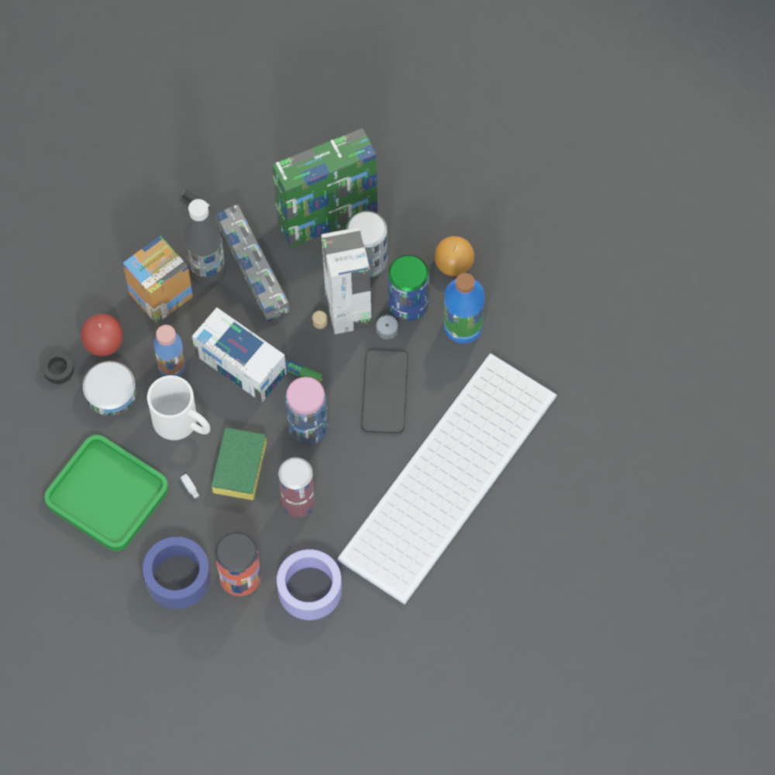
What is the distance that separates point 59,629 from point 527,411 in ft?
2.728

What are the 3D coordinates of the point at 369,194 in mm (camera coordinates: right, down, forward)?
(-30, -320, 4778)

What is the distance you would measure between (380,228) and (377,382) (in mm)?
252

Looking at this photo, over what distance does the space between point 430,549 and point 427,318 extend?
414 mm

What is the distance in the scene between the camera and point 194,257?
4.707m

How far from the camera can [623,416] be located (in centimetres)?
470.3

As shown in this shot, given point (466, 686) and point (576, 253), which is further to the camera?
point (576, 253)

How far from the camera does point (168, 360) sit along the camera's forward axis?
183.90 inches

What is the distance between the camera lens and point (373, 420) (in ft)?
15.403

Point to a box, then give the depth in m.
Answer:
(158,279), 4.675 m

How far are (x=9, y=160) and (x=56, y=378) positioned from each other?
0.424m

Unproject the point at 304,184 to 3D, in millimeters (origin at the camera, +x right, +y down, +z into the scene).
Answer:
(-133, -327, 4645)

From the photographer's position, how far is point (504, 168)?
4.885m

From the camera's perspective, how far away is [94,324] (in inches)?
185.34

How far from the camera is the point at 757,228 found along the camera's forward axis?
4836mm

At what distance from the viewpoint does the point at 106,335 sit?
470.2cm
